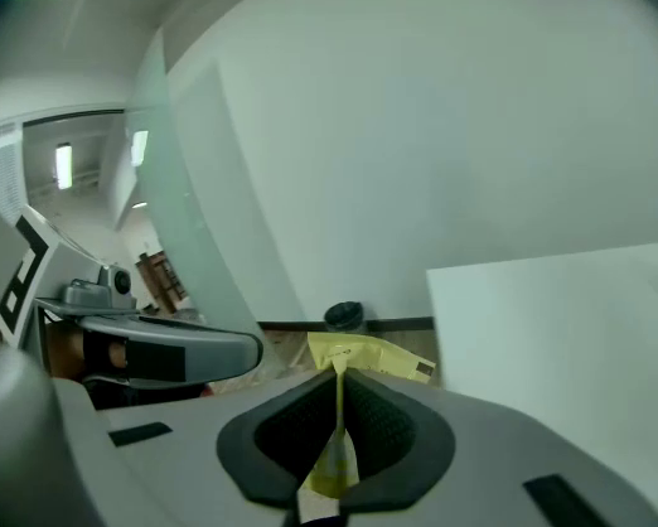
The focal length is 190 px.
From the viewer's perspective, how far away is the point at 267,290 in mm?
1491

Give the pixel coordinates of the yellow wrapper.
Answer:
[364, 357]

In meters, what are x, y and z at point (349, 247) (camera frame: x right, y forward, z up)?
(0.121, 1.101, 0.093)

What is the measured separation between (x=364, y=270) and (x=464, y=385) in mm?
1010

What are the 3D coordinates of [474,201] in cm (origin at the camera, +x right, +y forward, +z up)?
(70.0, 75.6, 31.4)

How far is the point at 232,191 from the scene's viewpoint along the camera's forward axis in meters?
1.127

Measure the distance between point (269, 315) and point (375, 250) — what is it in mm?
1121

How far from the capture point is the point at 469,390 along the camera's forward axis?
0.118m

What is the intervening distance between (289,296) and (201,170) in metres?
1.069

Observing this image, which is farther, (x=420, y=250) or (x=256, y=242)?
(x=256, y=242)

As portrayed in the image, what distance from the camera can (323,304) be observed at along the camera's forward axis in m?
1.350

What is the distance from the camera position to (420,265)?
990mm

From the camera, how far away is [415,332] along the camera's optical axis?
3.725 ft

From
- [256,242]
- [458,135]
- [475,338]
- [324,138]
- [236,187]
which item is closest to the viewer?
[475,338]

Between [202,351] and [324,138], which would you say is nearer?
[202,351]

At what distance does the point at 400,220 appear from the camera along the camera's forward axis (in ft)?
3.067

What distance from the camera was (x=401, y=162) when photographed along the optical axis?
0.820m

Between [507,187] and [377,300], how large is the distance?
3.177ft
